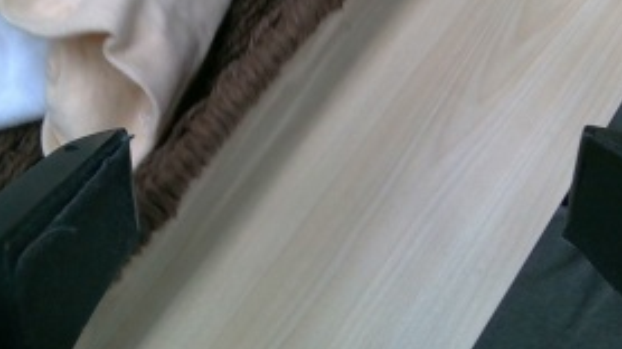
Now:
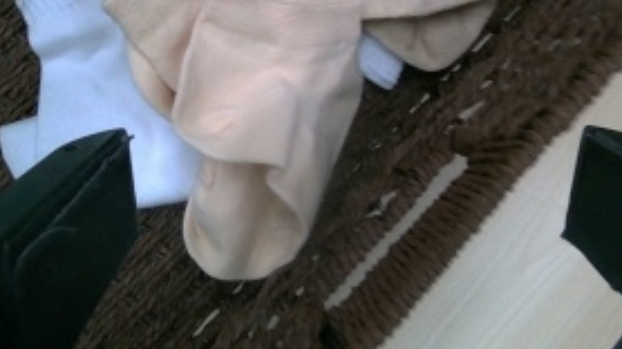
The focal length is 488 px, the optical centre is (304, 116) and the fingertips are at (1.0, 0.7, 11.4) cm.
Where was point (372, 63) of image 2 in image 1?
out of view
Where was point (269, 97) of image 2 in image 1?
out of view
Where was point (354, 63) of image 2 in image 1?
out of view
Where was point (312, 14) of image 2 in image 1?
out of view
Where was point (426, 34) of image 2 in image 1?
out of view
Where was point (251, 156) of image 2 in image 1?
[79, 25]
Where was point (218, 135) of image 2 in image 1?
[53, 18]
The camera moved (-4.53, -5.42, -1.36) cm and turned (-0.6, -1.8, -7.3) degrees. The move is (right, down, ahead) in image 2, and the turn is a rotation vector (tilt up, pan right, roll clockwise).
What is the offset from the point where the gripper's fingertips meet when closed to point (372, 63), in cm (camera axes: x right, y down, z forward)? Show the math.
Same point in image 1: out of view, so can't triangulate
Depth ≈ 23.9 cm
Right of the camera = (x - centre x) * depth / focal length = (372 - 304) * 23.9 / 488 = 3.3 cm
Down from the camera = (y - centre y) * depth / focal length = (63 - 116) * 23.9 / 488 = -2.6 cm
Offset = (right, down, depth) - fingertips = (3.3, -2.6, 23.9) - (1.0, 0.7, 11.4) = (2.3, -3.3, 12.5) cm
Would closing now pinch that exact spot? no
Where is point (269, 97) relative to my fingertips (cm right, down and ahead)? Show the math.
Same point in image 1: out of view, so can't triangulate
Depth ≈ 19.1 cm
Right of the camera = (x - centre x) * depth / focal length = (269 - 304) * 19.1 / 488 = -1.4 cm
Down from the camera = (y - centre y) * depth / focal length = (97 - 116) * 19.1 / 488 = -0.7 cm
Offset = (right, down, depth) - fingertips = (-1.4, -0.7, 19.1) - (1.0, 0.7, 11.4) = (-2.4, -1.4, 7.7) cm
Would closing now pinch that exact spot? no
